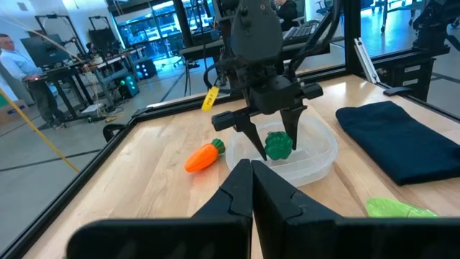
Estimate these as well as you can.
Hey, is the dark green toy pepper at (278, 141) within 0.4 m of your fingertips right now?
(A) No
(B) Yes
(B) Yes
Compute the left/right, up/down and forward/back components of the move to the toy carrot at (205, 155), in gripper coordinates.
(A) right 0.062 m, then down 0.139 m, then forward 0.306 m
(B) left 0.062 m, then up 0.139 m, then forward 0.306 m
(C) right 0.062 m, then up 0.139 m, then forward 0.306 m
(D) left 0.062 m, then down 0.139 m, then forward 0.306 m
(D) left 0.062 m, then down 0.139 m, then forward 0.306 m
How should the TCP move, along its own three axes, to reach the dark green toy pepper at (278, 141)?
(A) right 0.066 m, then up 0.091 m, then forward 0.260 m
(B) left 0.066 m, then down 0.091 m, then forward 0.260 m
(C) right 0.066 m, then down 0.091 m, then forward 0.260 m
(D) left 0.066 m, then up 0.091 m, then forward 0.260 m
(C) right 0.066 m, then down 0.091 m, then forward 0.260 m
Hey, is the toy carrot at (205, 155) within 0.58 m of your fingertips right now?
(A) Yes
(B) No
(A) Yes
